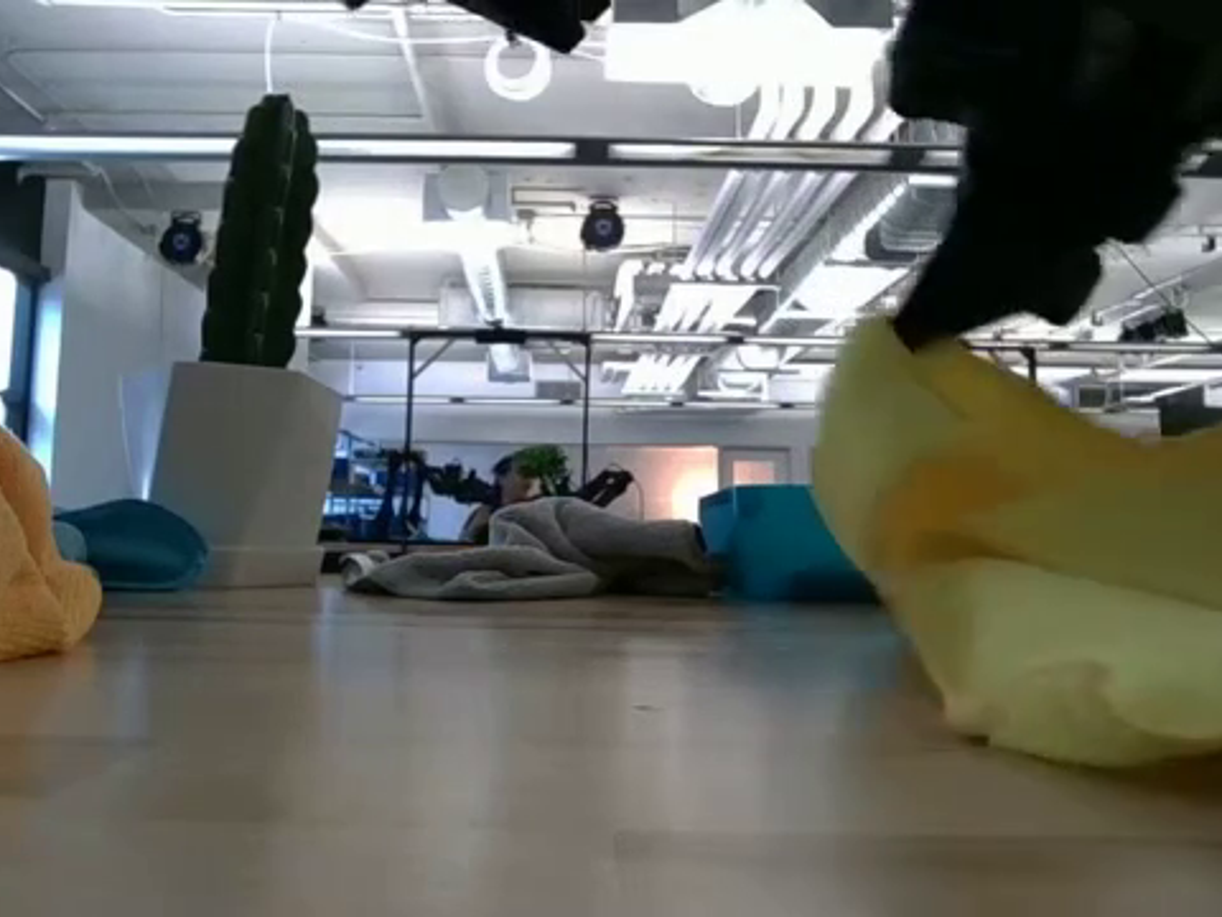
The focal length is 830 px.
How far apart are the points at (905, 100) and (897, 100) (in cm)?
0.3
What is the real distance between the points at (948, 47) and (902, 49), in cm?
1.7
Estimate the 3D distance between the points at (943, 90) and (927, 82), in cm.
0.7
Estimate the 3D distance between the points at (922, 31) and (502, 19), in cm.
14.9
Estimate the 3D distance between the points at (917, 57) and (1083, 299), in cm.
11.7
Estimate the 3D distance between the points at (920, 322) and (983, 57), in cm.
9.8
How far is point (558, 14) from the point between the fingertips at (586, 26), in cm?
1.6
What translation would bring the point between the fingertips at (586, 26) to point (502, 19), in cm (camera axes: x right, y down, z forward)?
-3.0, -0.7, 0.9
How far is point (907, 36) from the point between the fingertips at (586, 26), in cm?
11.6
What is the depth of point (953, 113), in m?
0.33
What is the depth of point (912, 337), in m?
0.29
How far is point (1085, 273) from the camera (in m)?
0.29
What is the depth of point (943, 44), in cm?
29.7
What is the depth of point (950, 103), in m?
0.32
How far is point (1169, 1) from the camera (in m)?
0.20
